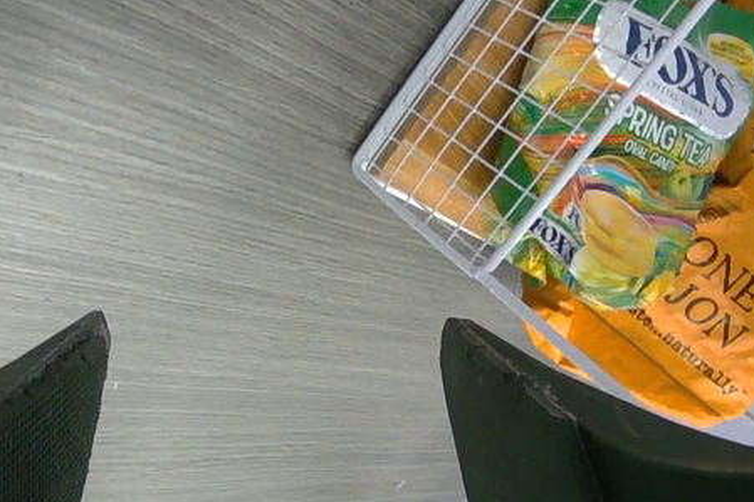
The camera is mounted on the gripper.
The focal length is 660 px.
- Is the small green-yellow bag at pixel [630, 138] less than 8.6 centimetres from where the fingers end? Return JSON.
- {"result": false}
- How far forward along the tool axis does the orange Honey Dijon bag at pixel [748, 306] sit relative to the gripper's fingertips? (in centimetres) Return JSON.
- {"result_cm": 8.3}
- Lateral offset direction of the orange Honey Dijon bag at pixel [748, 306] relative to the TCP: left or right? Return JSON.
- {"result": "right"}
